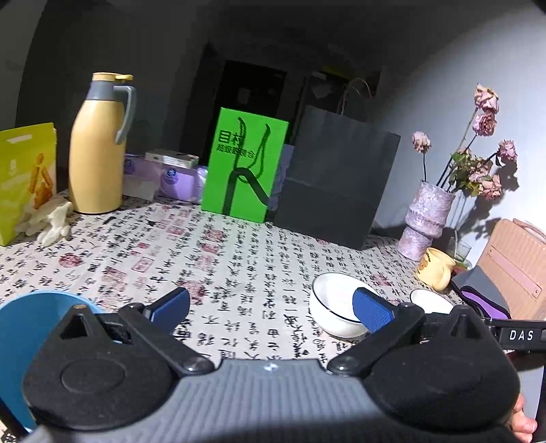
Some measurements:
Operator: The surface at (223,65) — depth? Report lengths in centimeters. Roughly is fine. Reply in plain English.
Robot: Seen from the camera, the surface at (223,65) lies at a depth of 397 centimeters.
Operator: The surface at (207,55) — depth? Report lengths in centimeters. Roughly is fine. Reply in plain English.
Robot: Seen from the camera, the surface at (207,55) lies at a depth of 308 centimeters.
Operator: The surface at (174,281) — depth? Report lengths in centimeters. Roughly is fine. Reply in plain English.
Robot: Seen from the camera, the surface at (174,281) lies at a depth of 37 centimeters.
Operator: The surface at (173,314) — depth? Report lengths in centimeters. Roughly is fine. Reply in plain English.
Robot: Seen from the camera, the surface at (173,314) lies at a depth of 12 centimeters.
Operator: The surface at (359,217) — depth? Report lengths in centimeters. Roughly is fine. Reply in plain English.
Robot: Seen from the camera, the surface at (359,217) lies at a depth of 65 centimeters.
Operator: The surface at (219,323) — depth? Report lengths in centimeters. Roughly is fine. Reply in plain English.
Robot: Seen from the camera, the surface at (219,323) lies at a depth of 32 centimeters.
